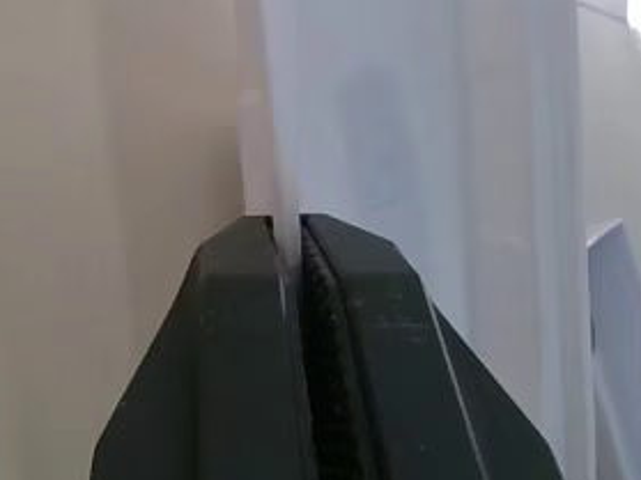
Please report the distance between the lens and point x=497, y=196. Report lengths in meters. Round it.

0.16 meters.

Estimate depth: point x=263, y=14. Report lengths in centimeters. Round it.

9 centimeters.

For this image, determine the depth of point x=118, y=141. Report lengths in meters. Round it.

0.20 meters.

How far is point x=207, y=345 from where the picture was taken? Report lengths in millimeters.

71 millimeters.

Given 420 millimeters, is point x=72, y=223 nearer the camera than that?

Yep.

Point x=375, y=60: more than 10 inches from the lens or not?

Nope.

